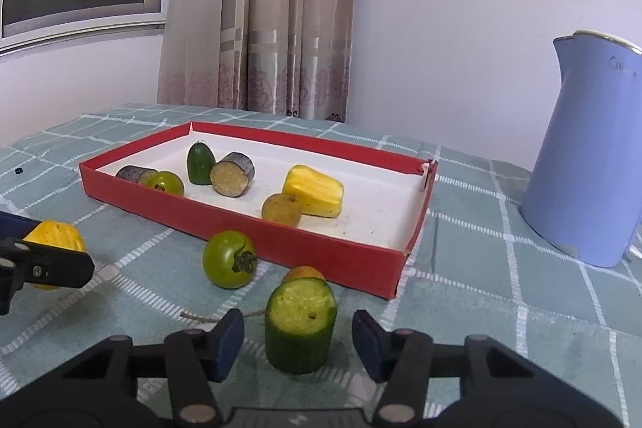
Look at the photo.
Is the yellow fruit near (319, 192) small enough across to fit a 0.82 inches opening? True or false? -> False.
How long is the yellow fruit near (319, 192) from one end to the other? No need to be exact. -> 2 inches.
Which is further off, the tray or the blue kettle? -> The blue kettle.
